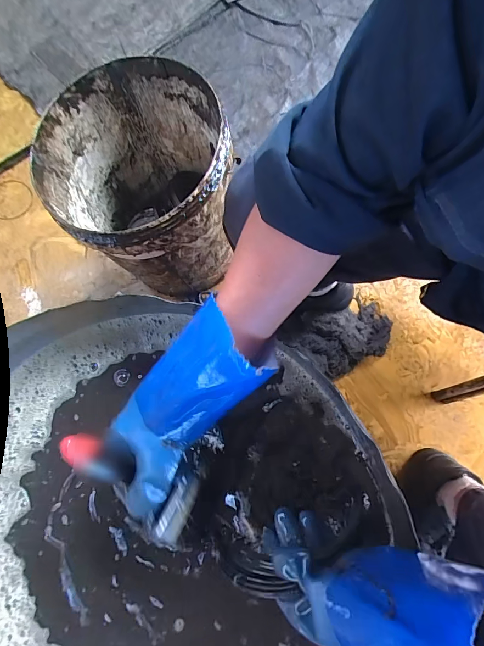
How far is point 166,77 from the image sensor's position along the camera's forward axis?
573 millimetres

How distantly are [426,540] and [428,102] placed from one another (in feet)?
2.06

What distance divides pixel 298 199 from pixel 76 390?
37.3cm

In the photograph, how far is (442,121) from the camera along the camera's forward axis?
7.43 inches

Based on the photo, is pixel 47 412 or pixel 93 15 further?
pixel 93 15

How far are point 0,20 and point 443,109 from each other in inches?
56.47

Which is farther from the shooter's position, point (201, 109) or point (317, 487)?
point (201, 109)

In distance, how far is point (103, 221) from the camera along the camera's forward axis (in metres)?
0.72

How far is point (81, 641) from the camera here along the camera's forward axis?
0.38 m

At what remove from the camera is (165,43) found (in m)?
0.87

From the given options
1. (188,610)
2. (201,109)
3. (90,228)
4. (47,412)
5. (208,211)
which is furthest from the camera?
(90,228)

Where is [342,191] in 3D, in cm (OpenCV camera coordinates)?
(7.2, -9.4, 25.2)

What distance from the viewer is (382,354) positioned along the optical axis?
2.341ft

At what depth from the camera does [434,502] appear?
22.43 inches

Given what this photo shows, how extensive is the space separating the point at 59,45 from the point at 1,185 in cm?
43.7

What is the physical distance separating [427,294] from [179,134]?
54.5 cm

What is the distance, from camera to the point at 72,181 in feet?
2.06

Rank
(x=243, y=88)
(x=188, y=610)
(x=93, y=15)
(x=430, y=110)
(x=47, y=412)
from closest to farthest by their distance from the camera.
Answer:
(x=430, y=110)
(x=188, y=610)
(x=47, y=412)
(x=243, y=88)
(x=93, y=15)

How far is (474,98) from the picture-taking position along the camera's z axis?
171mm

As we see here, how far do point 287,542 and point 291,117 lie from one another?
397 mm

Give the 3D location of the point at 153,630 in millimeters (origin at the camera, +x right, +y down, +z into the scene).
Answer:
(-96, 332, 378)

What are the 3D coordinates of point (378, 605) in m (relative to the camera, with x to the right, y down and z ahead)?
(0.102, 0.211, 0.262)
